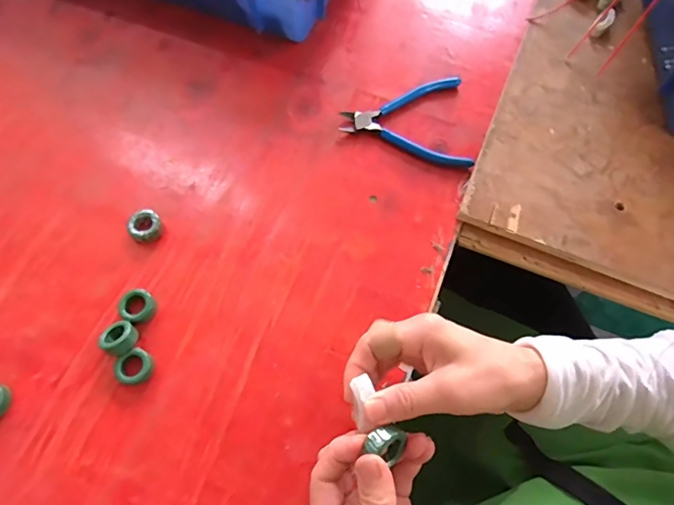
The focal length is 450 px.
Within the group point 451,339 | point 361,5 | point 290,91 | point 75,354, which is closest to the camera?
point 451,339

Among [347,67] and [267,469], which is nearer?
[267,469]

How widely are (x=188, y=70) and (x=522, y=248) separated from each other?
1.419 ft

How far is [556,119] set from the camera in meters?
0.497

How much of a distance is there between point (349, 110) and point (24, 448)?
44.5cm

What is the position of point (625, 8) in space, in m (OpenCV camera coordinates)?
(0.366, -0.309, 0.558)

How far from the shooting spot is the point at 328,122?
512 millimetres

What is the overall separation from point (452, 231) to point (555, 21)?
0.316 m

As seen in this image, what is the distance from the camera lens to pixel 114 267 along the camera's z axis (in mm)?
451

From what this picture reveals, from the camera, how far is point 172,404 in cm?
39.7

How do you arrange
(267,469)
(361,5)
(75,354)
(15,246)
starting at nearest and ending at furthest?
(267,469), (75,354), (15,246), (361,5)

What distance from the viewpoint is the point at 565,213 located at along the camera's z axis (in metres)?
0.450

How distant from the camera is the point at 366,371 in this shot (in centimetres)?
31.1

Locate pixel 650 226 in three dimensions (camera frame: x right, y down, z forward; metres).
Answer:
(0.318, -0.026, 0.444)

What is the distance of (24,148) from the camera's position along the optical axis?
50.5 centimetres

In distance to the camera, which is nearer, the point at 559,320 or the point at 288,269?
the point at 288,269

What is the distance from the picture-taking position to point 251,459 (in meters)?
0.381

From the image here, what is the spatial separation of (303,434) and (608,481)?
0.303 m

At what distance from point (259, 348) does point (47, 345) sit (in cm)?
18.9

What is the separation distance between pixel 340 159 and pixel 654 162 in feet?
1.108

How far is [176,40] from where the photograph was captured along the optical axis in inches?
22.39

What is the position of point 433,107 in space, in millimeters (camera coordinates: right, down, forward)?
(112, -168, 519)

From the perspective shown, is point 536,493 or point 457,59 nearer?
point 536,493
